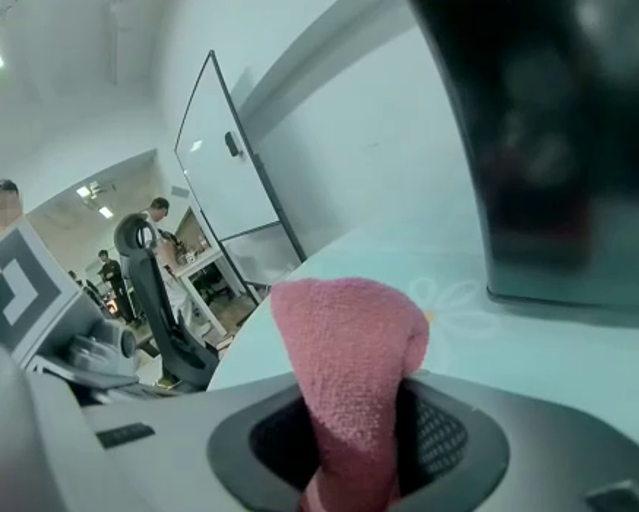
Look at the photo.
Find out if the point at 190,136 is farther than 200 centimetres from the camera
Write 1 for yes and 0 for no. 0
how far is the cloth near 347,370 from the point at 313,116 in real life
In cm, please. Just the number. 109.7
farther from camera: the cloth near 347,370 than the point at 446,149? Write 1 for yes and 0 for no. 0
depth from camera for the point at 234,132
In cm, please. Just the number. 90.7
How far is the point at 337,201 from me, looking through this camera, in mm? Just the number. 1091
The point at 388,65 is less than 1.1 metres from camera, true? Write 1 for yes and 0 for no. 1
